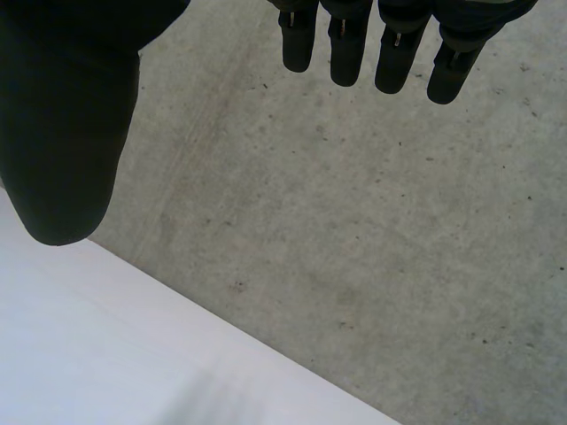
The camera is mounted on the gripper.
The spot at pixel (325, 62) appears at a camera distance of 62.8 centimeters.
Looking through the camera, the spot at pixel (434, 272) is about 62.1 centimeters away.
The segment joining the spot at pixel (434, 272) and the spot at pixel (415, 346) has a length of 14.1 centimeters.
